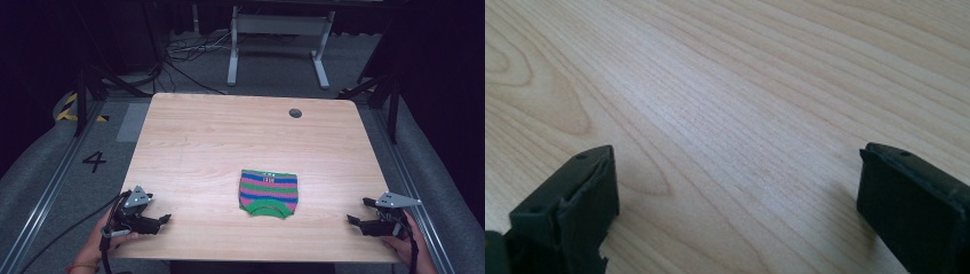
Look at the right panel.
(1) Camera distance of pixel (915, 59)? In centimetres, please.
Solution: 14.1
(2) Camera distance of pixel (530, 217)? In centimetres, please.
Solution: 5.6
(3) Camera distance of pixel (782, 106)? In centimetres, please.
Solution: 12.6
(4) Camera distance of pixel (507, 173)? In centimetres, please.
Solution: 10.7
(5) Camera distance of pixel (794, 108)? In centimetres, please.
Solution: 12.6
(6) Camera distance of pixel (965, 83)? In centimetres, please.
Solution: 13.5
